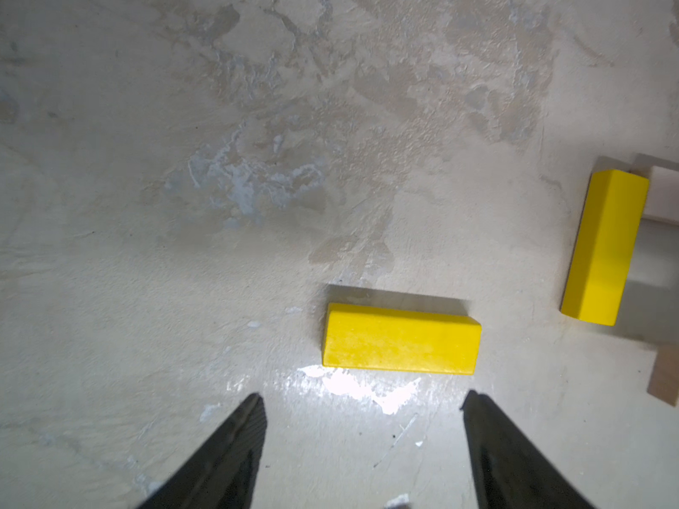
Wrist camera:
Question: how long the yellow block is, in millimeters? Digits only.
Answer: 91

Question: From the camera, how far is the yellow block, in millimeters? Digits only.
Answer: 160

